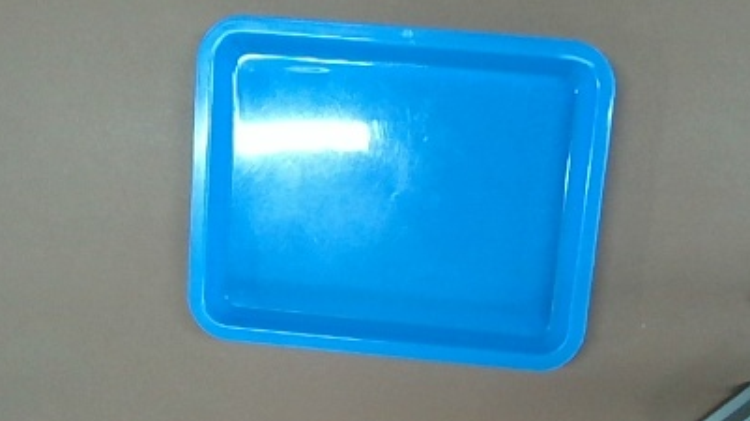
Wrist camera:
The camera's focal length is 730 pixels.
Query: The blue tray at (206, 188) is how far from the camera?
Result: About 0.601 meters
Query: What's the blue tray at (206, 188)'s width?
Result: About 0.333 meters
